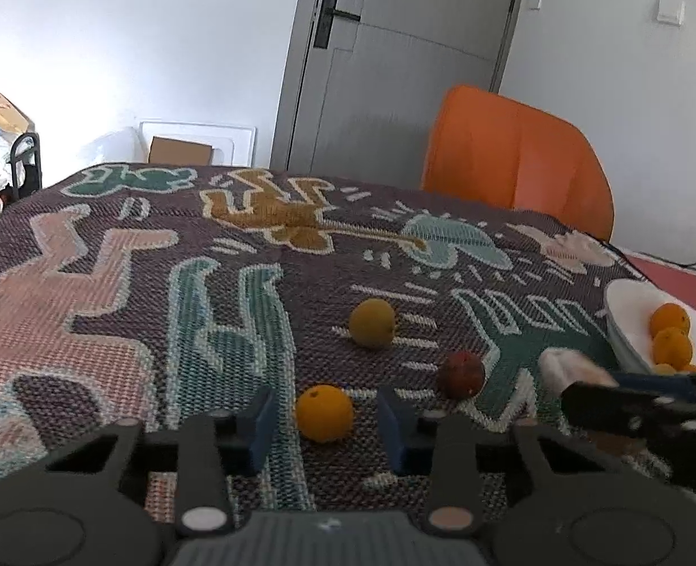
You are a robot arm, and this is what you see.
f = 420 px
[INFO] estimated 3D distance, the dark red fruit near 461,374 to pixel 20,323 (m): 0.235
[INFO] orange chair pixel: 515,173
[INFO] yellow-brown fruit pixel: 372,323
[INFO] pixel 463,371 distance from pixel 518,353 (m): 0.073
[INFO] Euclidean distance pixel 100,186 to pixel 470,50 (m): 1.647
